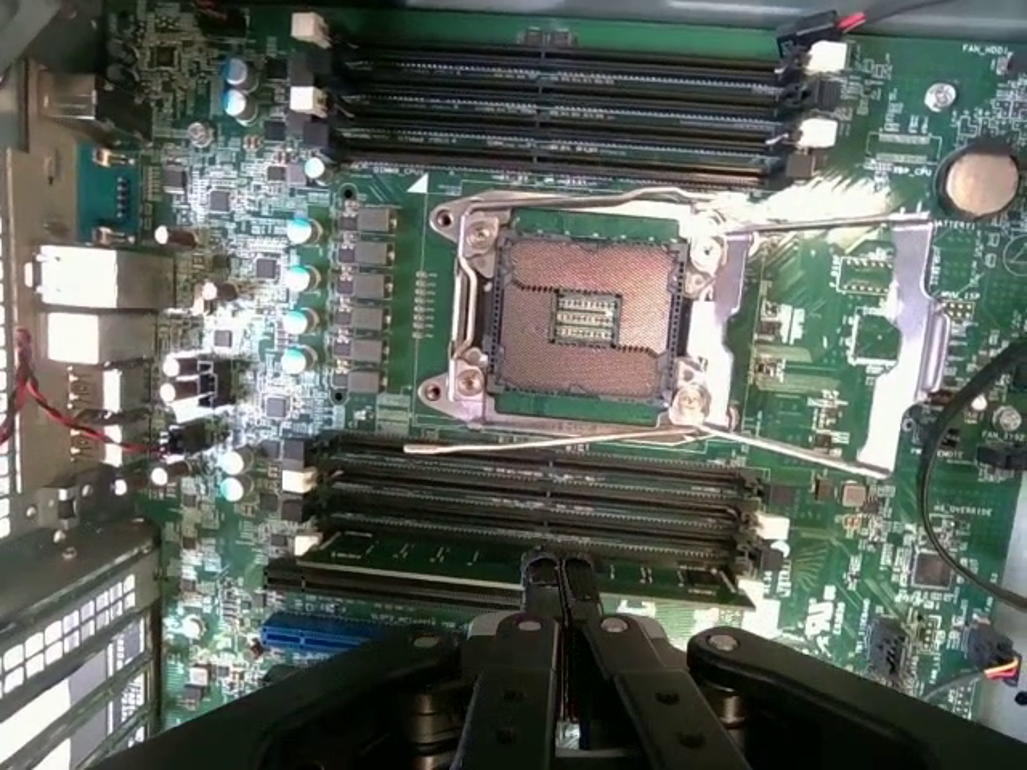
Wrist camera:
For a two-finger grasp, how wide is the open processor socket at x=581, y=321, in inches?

3.0

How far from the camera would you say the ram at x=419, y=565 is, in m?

0.188

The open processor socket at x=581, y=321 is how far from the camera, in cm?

20.2

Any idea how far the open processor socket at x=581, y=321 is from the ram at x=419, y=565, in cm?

9.0

